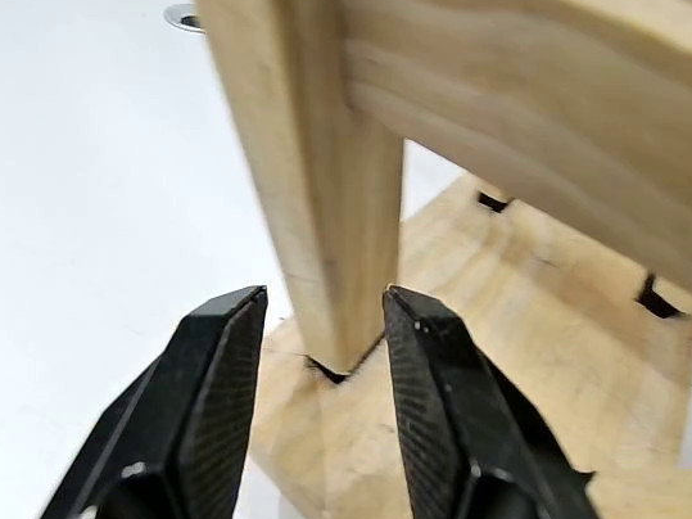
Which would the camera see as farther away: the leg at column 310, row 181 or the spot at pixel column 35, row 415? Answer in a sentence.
Of the leg at column 310, row 181 and the spot at pixel column 35, row 415, the one farther from the camera is the spot at pixel column 35, row 415.
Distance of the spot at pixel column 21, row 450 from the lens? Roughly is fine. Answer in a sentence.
The spot at pixel column 21, row 450 lies at roughly 122 mm from the camera.
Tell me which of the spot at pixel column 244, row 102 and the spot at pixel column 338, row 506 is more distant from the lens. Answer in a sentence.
Measured from the camera, the farther of the spot at pixel column 244, row 102 and the spot at pixel column 338, row 506 is the spot at pixel column 338, row 506.
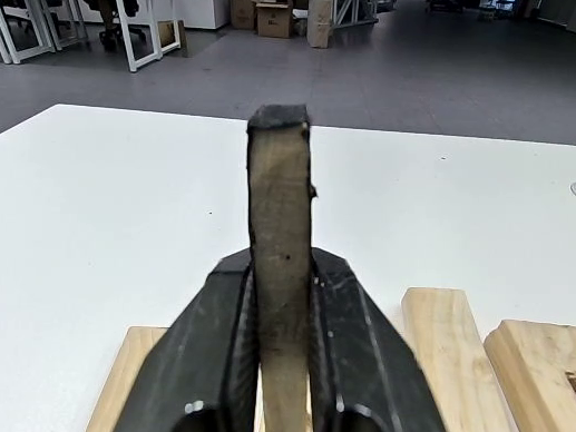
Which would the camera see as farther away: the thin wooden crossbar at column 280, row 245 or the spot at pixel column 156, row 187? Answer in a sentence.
Of the thin wooden crossbar at column 280, row 245 and the spot at pixel column 156, row 187, the one farther from the camera is the spot at pixel column 156, row 187.
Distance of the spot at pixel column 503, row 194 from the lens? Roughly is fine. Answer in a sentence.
The spot at pixel column 503, row 194 lies at roughly 355 mm from the camera.
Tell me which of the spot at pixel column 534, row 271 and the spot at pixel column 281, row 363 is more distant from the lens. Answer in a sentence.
Measured from the camera, the farther of the spot at pixel column 534, row 271 and the spot at pixel column 281, row 363 is the spot at pixel column 534, row 271.
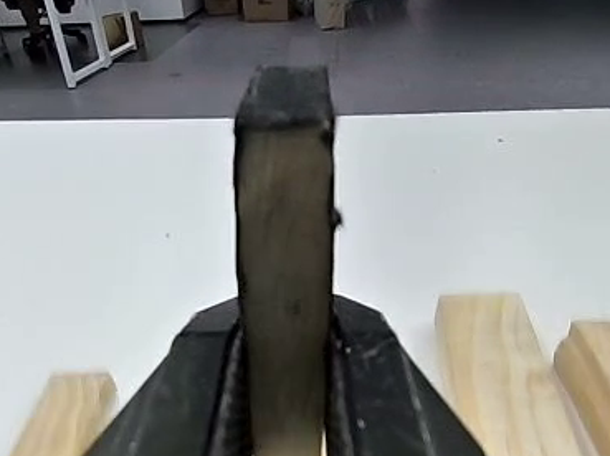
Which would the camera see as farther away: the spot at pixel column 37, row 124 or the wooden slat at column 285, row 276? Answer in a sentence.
Of the spot at pixel column 37, row 124 and the wooden slat at column 285, row 276, the one farther from the camera is the spot at pixel column 37, row 124.
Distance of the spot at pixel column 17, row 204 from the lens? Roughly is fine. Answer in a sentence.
The spot at pixel column 17, row 204 lies at roughly 376 mm from the camera.
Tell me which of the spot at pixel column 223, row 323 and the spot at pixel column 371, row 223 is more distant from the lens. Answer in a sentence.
Measured from the camera, the farther of the spot at pixel column 223, row 323 and the spot at pixel column 371, row 223 is the spot at pixel column 371, row 223.
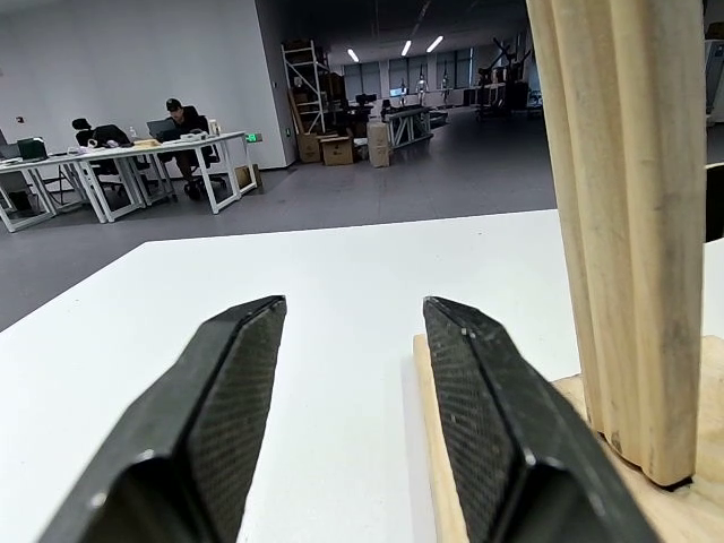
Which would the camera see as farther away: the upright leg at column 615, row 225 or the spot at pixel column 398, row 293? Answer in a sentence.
Of the upright leg at column 615, row 225 and the spot at pixel column 398, row 293, the one farther from the camera is the spot at pixel column 398, row 293.
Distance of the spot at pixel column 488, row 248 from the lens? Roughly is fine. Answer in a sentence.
The spot at pixel column 488, row 248 lies at roughly 422 mm from the camera.
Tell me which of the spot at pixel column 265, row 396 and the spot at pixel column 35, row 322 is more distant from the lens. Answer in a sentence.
Measured from the camera, the farther of the spot at pixel column 265, row 396 and the spot at pixel column 35, row 322 is the spot at pixel column 35, row 322.
